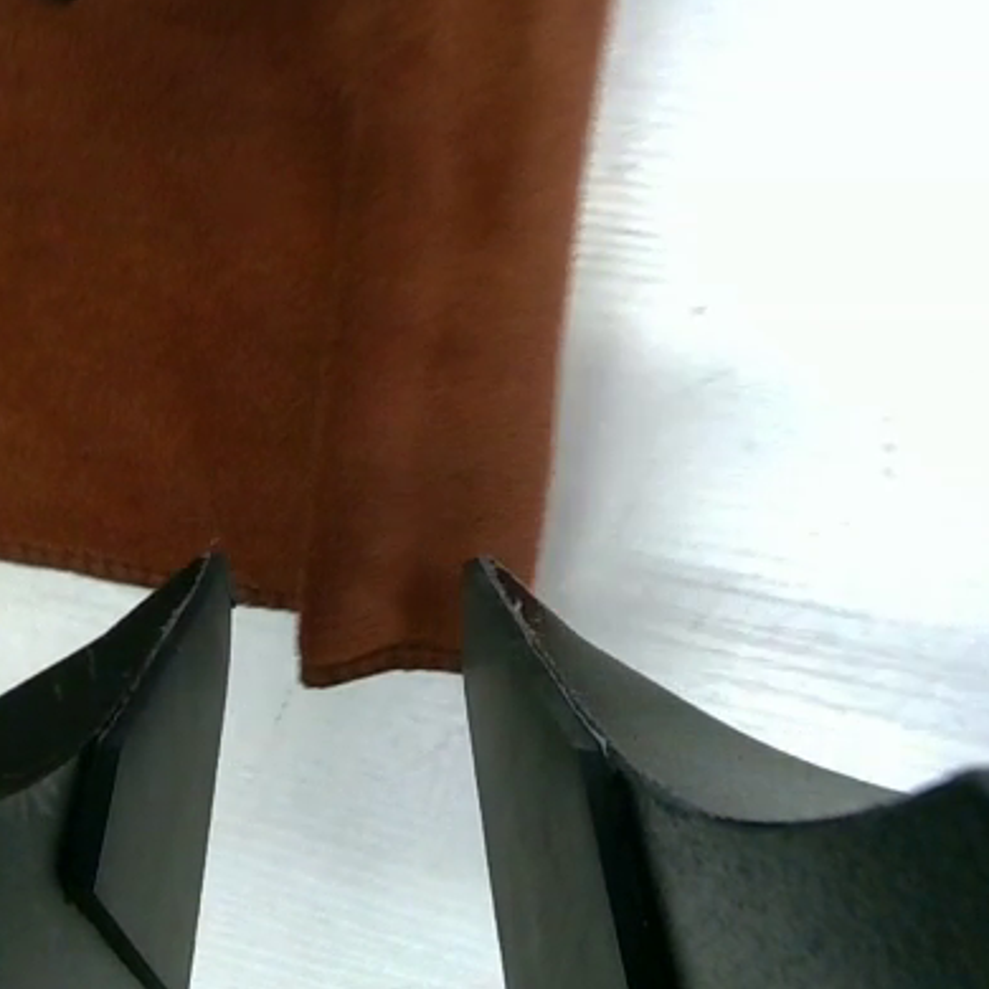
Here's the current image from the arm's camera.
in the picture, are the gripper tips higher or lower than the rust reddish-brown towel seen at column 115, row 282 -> lower
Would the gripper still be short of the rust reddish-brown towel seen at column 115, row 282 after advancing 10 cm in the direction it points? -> no
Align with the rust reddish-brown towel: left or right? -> left
